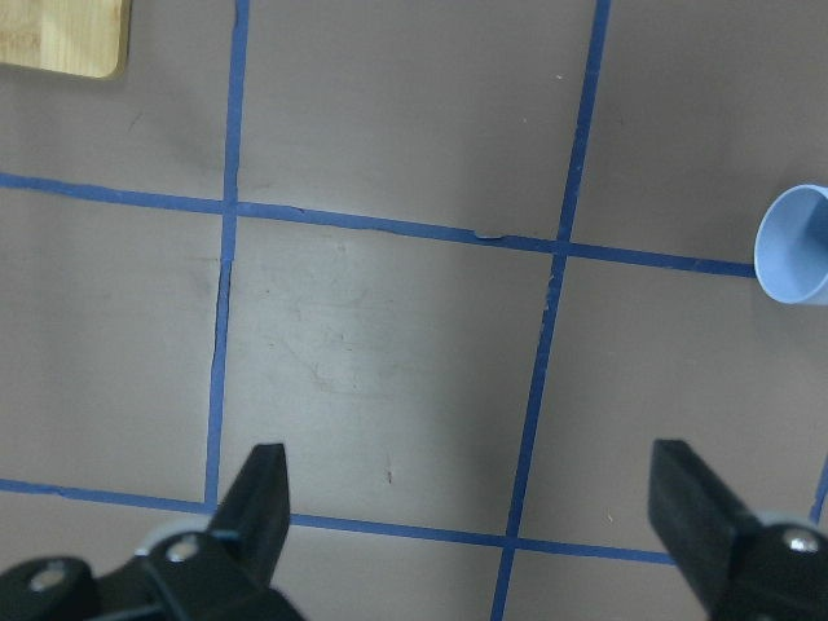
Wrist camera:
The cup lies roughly 38.0cm from the fingertips.
